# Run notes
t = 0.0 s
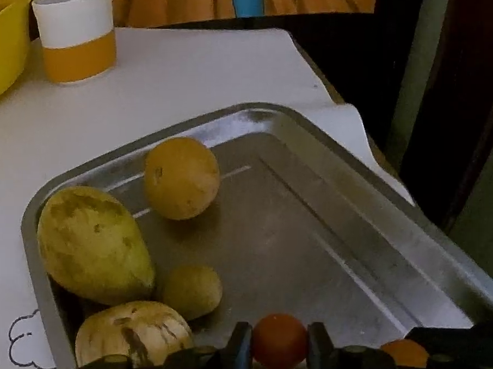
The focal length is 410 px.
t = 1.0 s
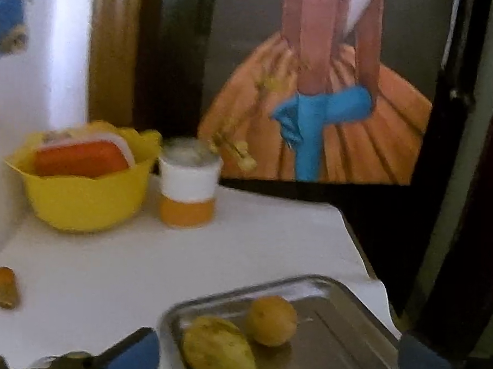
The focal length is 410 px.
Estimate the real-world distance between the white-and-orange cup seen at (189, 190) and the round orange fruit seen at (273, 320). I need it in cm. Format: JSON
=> {"result_cm": 23.1}
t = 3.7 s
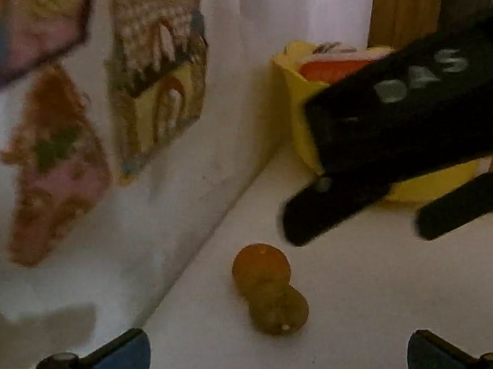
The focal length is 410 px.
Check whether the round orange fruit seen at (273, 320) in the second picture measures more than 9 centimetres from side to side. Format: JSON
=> {"result": false}
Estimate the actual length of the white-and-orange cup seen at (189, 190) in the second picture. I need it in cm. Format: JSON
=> {"result_cm": 12.1}
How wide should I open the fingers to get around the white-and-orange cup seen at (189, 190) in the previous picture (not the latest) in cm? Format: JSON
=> {"result_cm": 7.7}
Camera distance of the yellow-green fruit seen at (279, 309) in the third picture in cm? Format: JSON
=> {"result_cm": 19.1}
